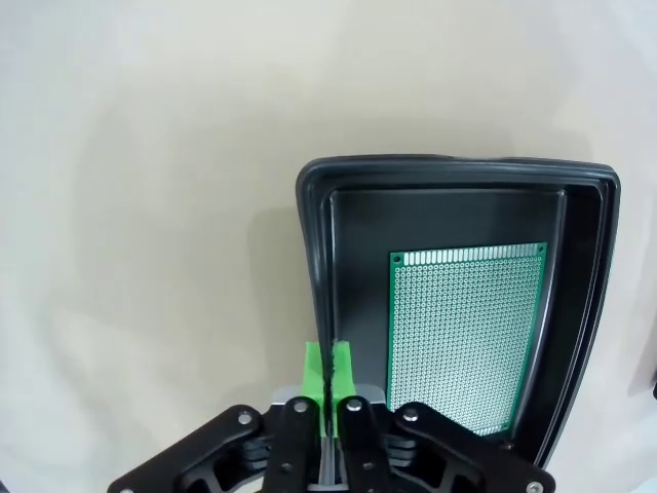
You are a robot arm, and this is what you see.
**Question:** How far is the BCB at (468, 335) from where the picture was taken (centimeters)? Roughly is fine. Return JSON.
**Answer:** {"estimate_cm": 17}

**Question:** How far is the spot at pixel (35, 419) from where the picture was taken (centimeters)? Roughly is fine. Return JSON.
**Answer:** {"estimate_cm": 18}

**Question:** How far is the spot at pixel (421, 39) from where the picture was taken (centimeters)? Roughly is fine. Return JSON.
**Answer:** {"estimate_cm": 13}

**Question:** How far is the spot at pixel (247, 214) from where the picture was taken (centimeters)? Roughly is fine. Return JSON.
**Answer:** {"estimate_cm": 15}

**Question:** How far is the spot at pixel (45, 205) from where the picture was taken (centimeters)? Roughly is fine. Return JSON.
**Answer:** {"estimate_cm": 14}

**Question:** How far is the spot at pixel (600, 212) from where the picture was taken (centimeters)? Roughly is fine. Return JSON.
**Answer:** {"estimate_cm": 13}

